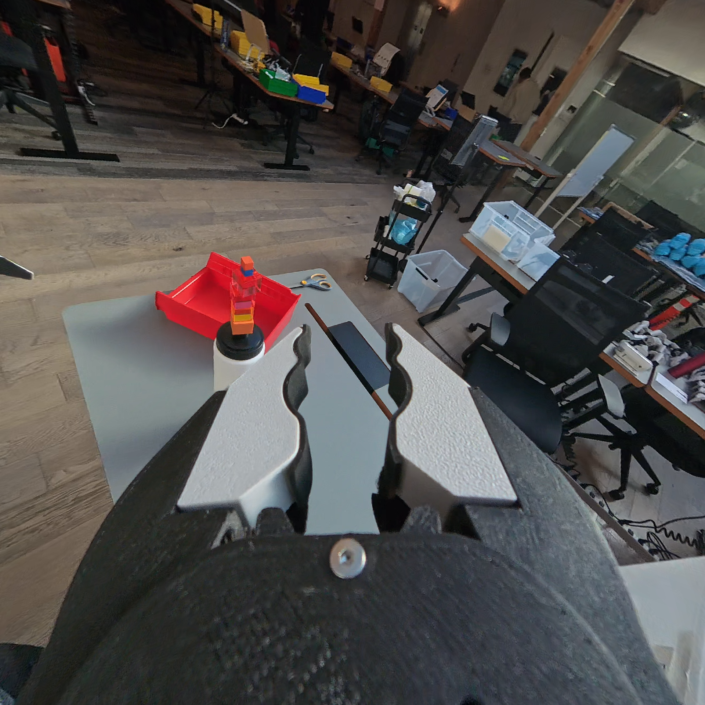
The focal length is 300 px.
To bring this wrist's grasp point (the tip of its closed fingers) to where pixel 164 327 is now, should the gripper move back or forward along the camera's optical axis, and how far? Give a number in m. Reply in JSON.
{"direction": "forward", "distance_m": 0.595}

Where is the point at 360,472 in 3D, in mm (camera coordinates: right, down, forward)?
(17, 277, 682)

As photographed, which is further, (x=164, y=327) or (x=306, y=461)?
(x=164, y=327)

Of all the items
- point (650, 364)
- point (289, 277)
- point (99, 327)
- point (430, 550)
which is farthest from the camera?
point (650, 364)

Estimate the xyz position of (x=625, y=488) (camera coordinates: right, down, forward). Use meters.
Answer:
(1.705, 0.847, 1.847)

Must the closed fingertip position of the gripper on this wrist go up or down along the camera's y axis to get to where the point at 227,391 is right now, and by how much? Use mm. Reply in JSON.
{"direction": "down", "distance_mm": 25}

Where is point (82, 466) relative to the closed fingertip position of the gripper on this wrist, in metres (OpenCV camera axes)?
(-1.024, 0.445, 0.970)

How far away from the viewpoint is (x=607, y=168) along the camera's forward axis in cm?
313.2

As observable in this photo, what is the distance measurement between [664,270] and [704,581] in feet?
11.751

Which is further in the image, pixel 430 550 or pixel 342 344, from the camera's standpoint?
pixel 342 344

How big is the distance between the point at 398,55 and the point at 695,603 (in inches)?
266.30

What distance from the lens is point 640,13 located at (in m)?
4.719

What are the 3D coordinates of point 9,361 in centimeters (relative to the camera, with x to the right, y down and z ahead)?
(-145.8, 3.8, 125.8)

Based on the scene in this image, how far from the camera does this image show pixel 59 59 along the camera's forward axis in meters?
2.777

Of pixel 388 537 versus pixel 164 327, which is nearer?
pixel 388 537

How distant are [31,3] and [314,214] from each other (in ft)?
6.552

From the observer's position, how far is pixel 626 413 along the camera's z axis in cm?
178.1

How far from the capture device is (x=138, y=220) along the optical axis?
2049mm

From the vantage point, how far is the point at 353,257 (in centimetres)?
267.3

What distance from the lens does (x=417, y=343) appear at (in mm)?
116

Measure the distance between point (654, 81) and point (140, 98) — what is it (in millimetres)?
7678

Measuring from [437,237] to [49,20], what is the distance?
4.255 metres

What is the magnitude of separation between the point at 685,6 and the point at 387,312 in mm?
7025

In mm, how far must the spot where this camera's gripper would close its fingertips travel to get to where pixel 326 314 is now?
831

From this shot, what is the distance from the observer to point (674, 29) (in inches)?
178.28

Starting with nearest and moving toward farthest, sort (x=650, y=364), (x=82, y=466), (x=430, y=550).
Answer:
(x=430, y=550) → (x=82, y=466) → (x=650, y=364)

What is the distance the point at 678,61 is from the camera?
4.585 meters
